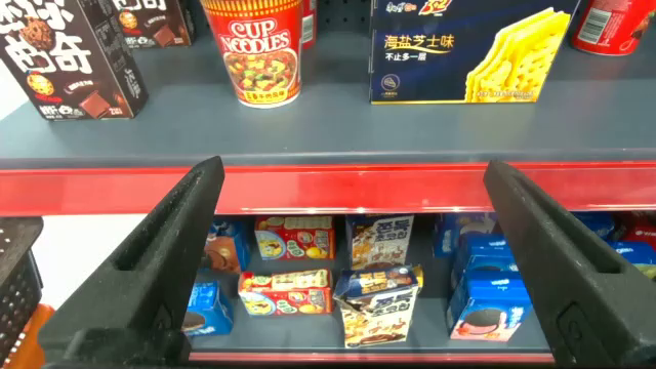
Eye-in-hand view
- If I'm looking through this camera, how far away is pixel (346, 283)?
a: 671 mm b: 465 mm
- b
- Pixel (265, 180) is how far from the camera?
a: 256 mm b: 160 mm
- a
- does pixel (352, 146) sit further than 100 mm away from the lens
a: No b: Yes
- b
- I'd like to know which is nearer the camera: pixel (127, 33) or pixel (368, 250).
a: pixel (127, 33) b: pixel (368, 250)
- a
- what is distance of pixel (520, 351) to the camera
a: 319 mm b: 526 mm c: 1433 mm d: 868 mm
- b
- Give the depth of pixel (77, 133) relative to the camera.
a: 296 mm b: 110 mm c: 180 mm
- a
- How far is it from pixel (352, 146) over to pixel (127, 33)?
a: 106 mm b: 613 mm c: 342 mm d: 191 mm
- c
